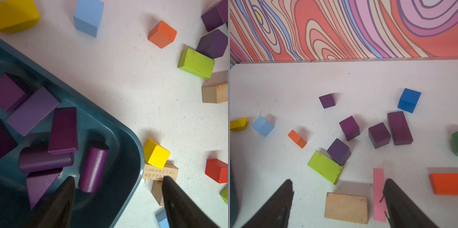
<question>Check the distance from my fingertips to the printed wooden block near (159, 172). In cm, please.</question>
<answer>14.9cm</answer>
